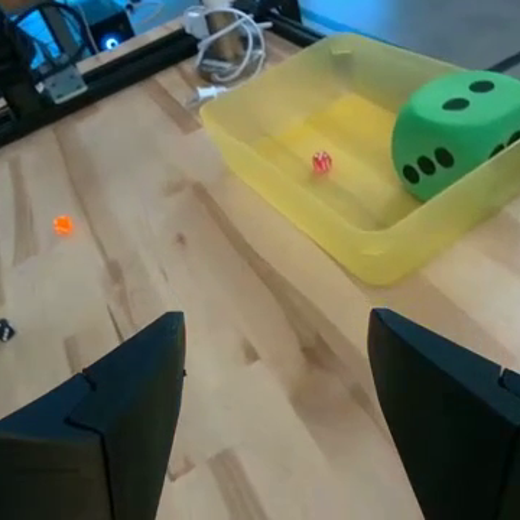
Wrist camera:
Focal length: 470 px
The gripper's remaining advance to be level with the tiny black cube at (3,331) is 25.6 cm.
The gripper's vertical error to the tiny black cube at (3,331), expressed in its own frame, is 14.3 cm down.
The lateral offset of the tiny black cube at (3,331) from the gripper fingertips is 21.6 cm left.
